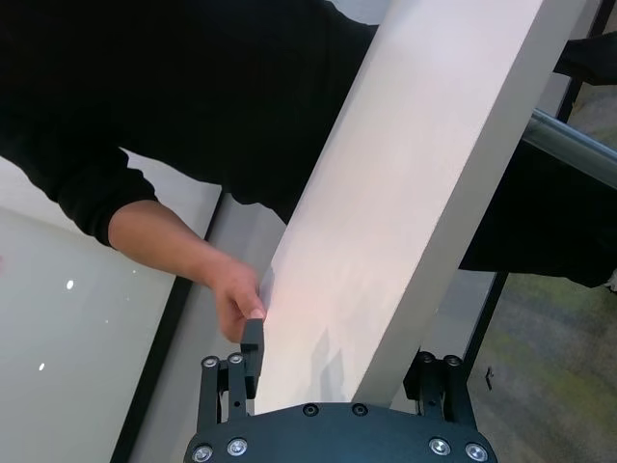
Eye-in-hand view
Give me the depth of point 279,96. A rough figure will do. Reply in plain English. The estimated depth of point 279,96 from the camera is 53 cm.
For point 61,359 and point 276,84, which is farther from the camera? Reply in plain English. As for point 61,359 and point 276,84, the farther away is point 61,359.
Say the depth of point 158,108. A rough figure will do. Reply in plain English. Measured from the camera, point 158,108 is 51 cm away.
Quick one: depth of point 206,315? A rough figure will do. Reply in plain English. The distance from the camera to point 206,315 is 133 cm.
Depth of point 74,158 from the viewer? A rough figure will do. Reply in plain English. Along the camera's viewing axis, point 74,158 is 55 cm out.
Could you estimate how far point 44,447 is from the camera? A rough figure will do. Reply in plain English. The image puts point 44,447 at a depth of 128 cm.
